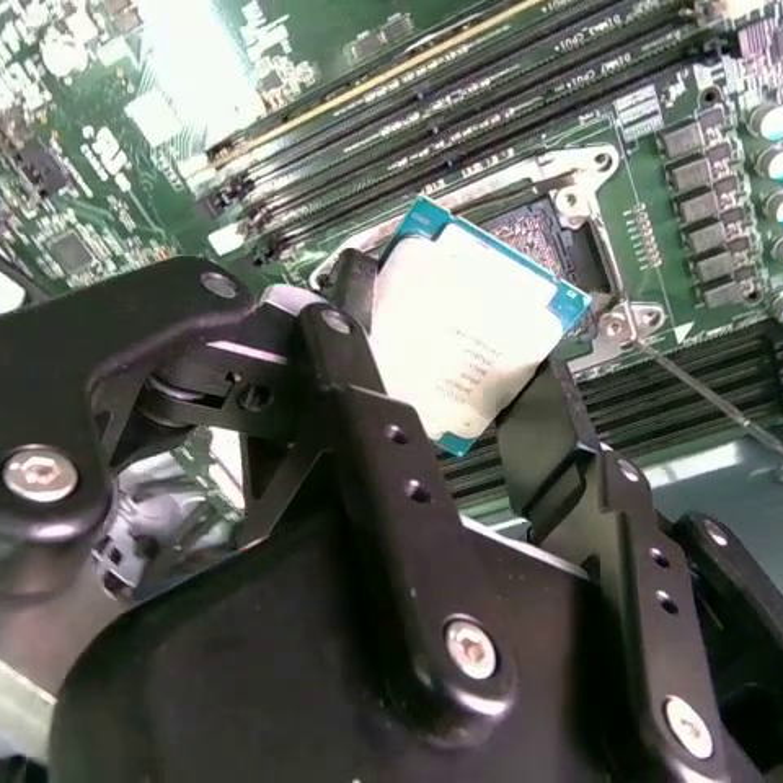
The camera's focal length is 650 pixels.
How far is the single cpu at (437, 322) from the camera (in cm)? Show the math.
Actual size ~ 4.3 cm
Endpoints: (376, 284), (528, 380)
Size in the image = sqrt((528 - 376)**2 + (380 - 284)**2) = 180 px
Distance from the camera = focal length * actual size / size in the image = 650 * 4.3 / 180 = 15.5 cm
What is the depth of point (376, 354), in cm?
15.3
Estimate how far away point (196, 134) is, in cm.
19.3
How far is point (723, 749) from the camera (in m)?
0.070
